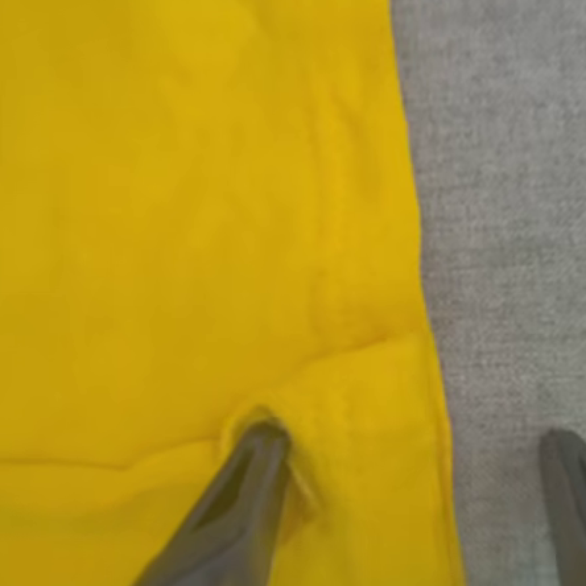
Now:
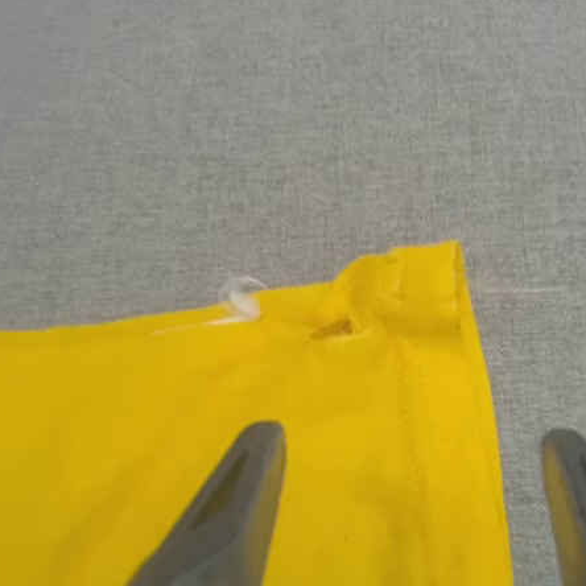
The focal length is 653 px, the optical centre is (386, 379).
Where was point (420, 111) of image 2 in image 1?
out of view
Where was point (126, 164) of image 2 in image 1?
out of view
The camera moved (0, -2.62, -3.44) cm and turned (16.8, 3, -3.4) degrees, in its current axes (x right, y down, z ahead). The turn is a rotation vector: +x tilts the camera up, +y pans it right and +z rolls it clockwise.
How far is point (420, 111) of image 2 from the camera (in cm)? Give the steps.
Match in image 1: out of view, so can't triangulate
Depth ≈ 19.7 cm
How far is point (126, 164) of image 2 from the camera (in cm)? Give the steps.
Match in image 1: out of view, so can't triangulate
Depth ≈ 20.0 cm
